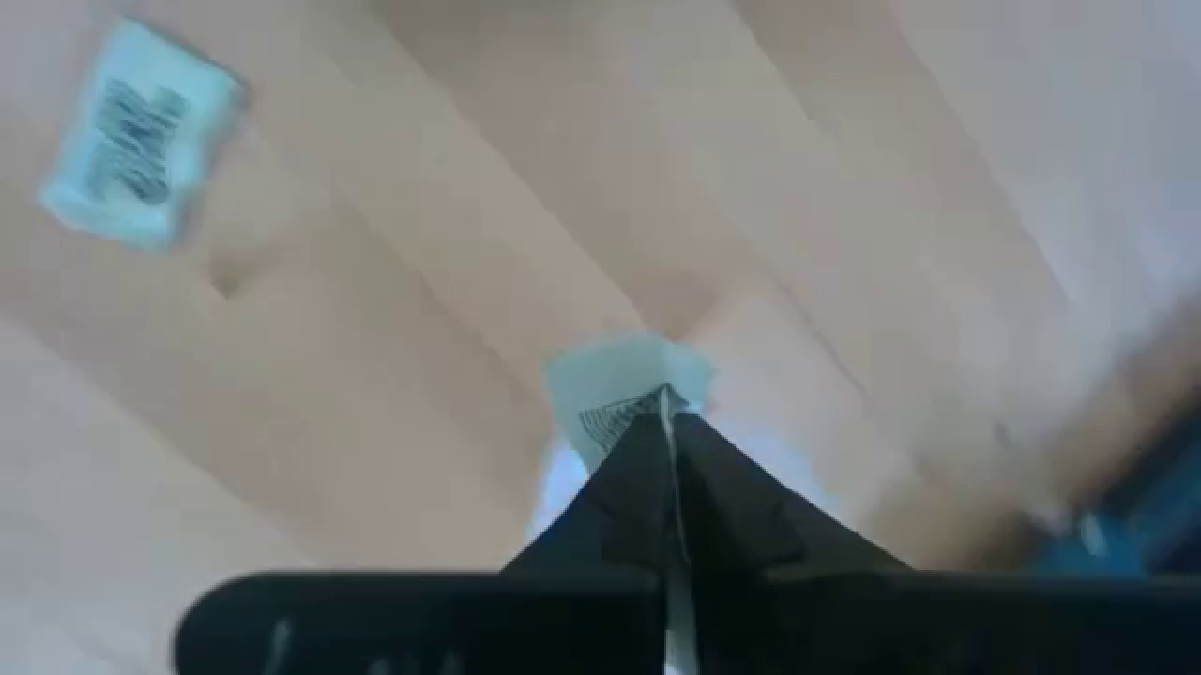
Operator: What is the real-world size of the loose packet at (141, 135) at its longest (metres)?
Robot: 0.062m
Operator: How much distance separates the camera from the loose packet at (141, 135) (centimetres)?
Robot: 17.5cm
